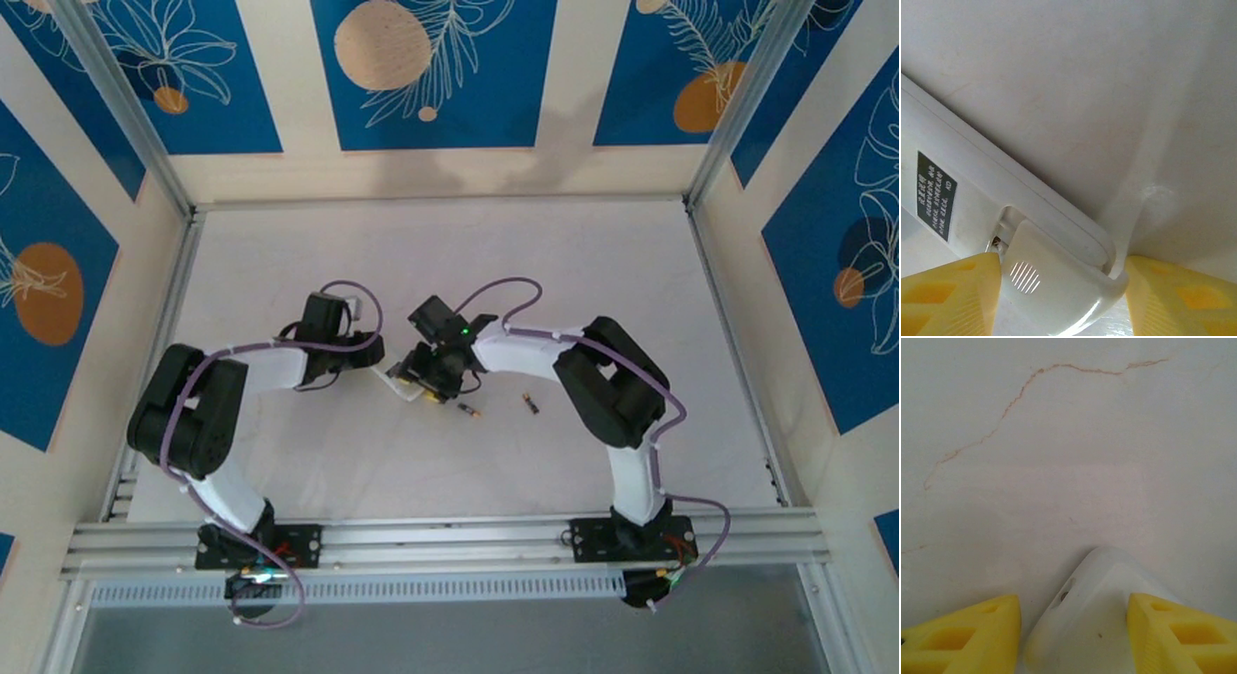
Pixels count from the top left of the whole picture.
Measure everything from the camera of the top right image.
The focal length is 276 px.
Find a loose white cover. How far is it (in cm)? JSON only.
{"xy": [1046, 287], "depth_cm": 8.3}
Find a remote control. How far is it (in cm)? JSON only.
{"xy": [974, 187], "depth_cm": 8.0}
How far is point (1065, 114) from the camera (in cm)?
7.3
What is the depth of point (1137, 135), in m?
0.07
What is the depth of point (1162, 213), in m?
0.07
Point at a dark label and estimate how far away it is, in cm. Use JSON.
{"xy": [935, 192], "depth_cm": 9.1}
